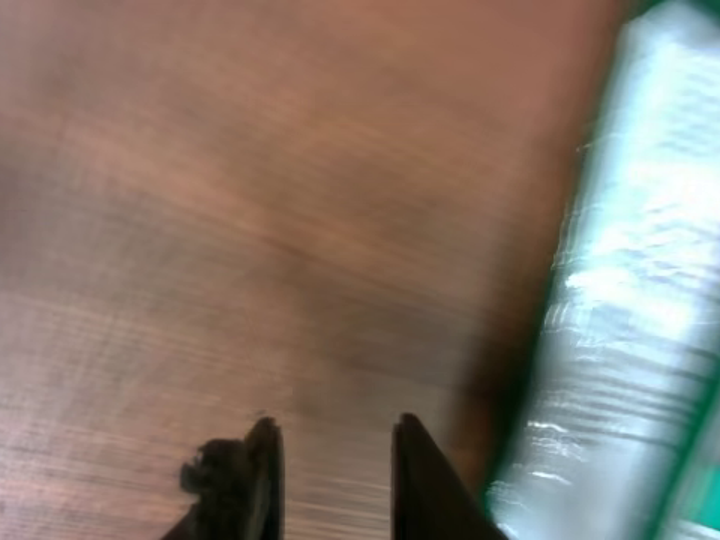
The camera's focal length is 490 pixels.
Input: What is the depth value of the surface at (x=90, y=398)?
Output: 11.3 cm or so.
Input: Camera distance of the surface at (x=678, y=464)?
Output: Looks like 15.9 cm.
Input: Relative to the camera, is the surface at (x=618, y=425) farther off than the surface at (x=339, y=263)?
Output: Yes
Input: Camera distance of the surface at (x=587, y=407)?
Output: It's roughly 14.8 cm from the lens.
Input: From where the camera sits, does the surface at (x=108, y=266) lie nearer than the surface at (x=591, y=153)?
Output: Yes
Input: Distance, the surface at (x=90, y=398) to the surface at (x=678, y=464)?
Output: That's roughly 17.6 cm.
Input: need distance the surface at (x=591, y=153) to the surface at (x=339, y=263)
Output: ~7.7 cm
